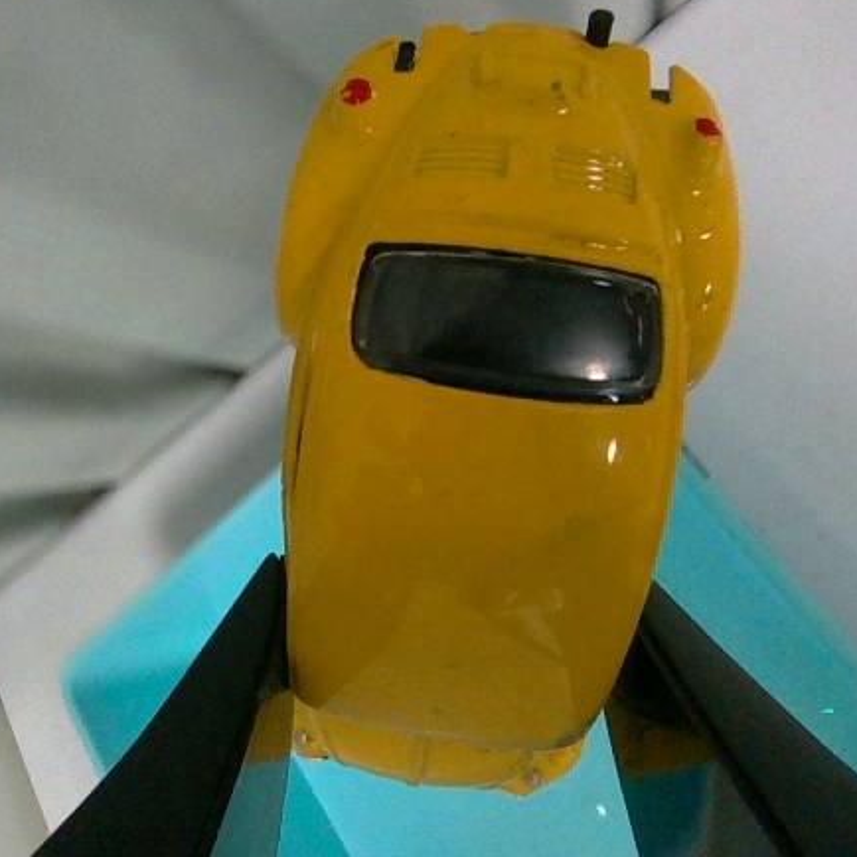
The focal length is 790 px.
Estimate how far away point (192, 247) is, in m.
0.26
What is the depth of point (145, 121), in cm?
20.3
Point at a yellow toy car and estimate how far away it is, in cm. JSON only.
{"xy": [506, 269], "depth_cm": 6.6}
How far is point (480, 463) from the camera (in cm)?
6.7
